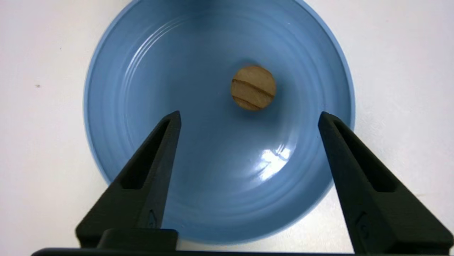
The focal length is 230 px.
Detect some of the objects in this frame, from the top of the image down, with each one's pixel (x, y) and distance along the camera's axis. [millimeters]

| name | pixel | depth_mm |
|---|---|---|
| round brown wooden piece | [253, 88] | 163 |
| blue plate | [238, 174] | 194 |

